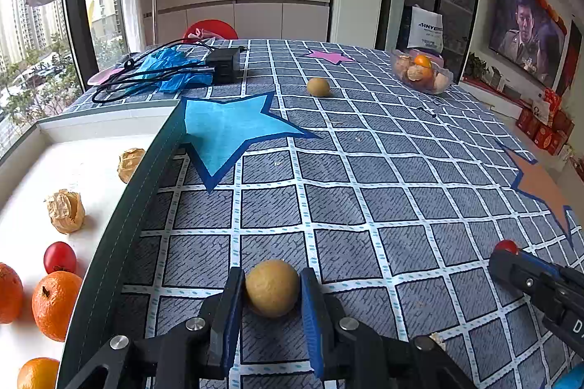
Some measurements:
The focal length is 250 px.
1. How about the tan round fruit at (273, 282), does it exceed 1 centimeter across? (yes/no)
Yes.
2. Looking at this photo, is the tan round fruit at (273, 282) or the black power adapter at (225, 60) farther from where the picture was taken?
black power adapter
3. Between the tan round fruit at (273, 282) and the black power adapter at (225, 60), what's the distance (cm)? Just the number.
29.1
